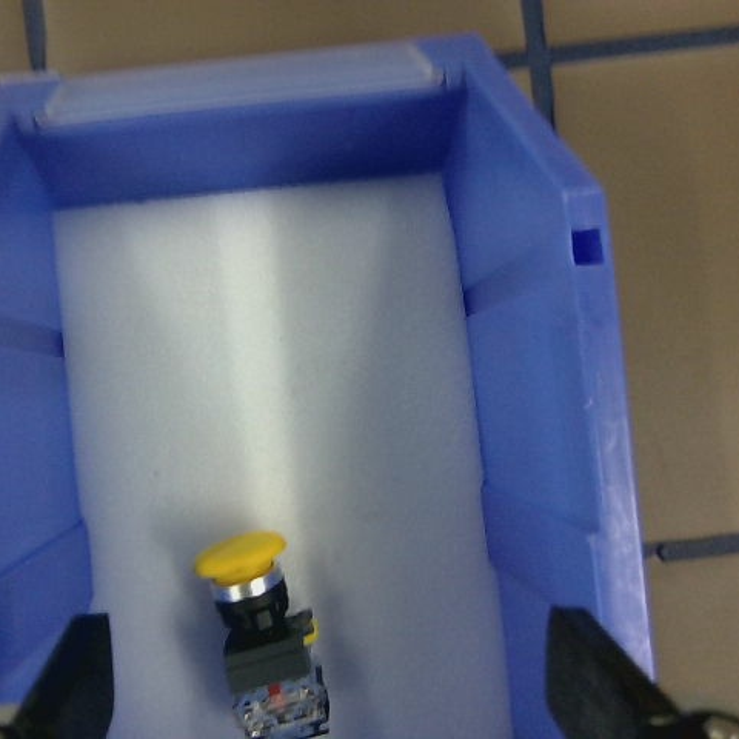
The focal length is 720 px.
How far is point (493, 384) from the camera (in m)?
0.282
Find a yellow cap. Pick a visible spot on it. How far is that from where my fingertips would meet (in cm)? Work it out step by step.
Where the fingertips would meet: pixel (325, 627), depth ≈ 16.0 cm
Yellow cap: pixel (236, 561), depth ≈ 27.7 cm
Ahead = object depth - fingertip depth = 27.7 - 16.0 = 11.7 cm
Right of the fingertips ≈ -2.6 cm
Down from the fingertips ≈ 1.7 cm
Total distance = √(ahead² + right² + down²) = √(11.7² + (-2.6)² + 1.7²) = 12.1 cm
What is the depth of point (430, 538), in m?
0.305
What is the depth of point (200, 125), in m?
0.280
